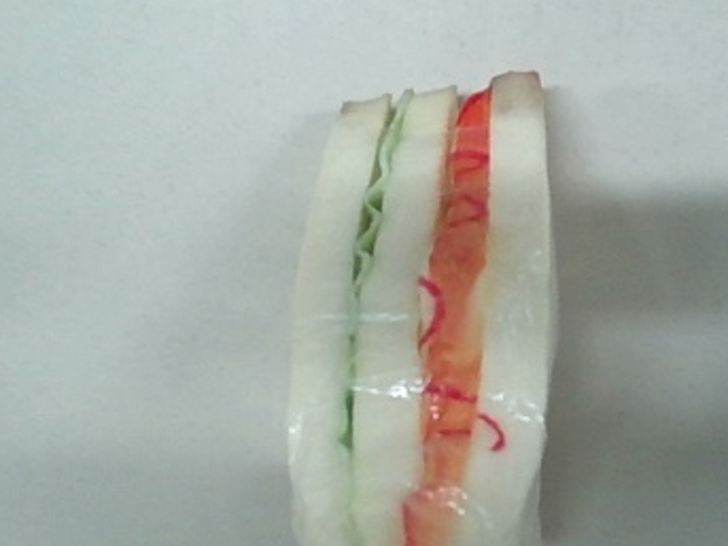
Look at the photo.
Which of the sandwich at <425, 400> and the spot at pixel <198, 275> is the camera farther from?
spot at pixel <198, 275>
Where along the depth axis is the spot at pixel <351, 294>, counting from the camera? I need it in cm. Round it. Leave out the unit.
16
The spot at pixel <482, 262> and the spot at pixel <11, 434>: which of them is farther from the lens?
spot at pixel <11, 434>
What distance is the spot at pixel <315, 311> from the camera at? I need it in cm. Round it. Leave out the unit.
16
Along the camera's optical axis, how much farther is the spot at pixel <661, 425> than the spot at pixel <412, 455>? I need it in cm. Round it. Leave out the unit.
8
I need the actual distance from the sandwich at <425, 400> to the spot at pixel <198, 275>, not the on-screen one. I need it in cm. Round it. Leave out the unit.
10
